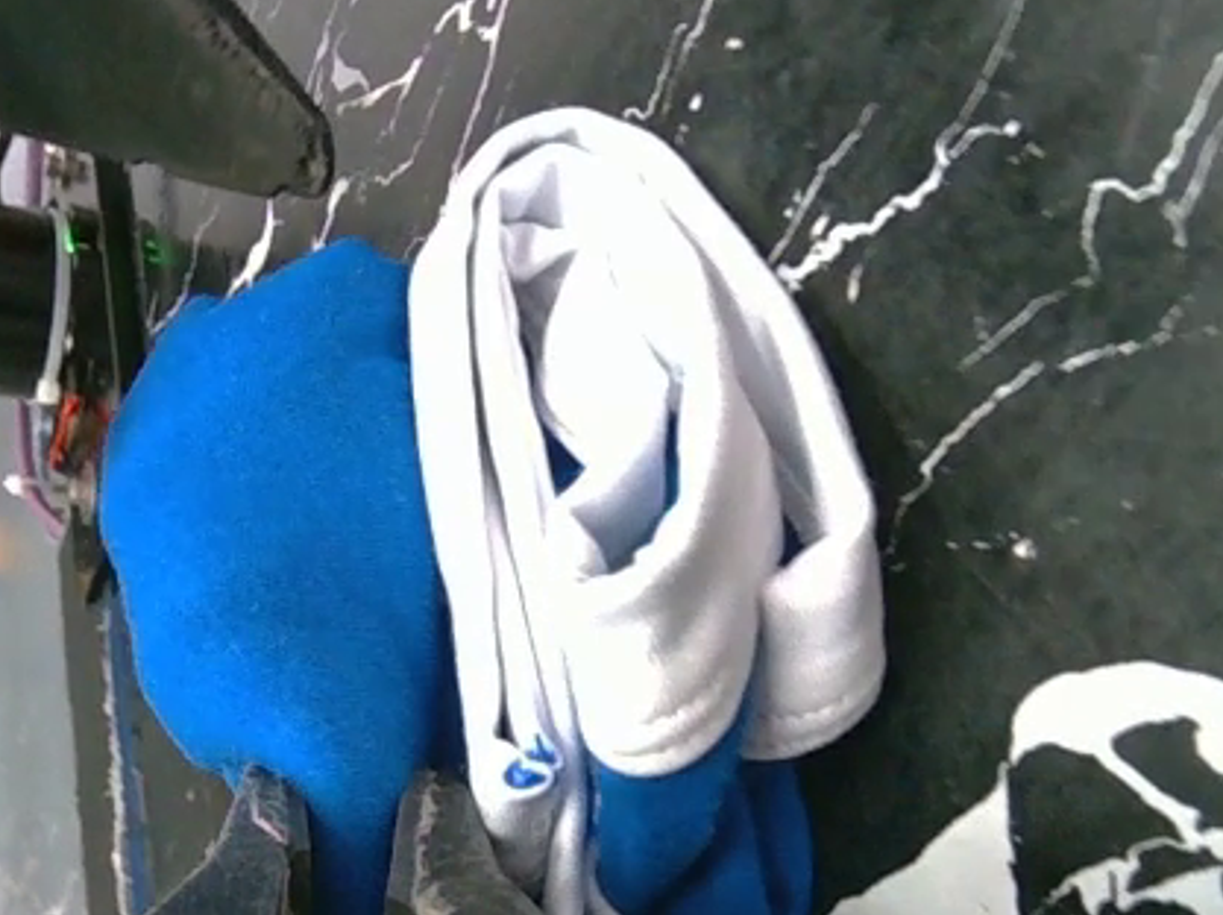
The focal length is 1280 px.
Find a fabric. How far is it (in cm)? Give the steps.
Location: (640, 464)
Edge pixels: (444, 579), (873, 512)
Span in pixels = sqrt((873 - 444)^2 + (579 - 512)^2) = 434 px
Actual span ≈ 4.4 cm
Depth = focal length * actual span / span in pixels = 1280 * 4.4 / 434 = 13.0 cm
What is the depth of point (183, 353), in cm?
15.9
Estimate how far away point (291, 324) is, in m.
0.15
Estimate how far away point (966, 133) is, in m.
0.11
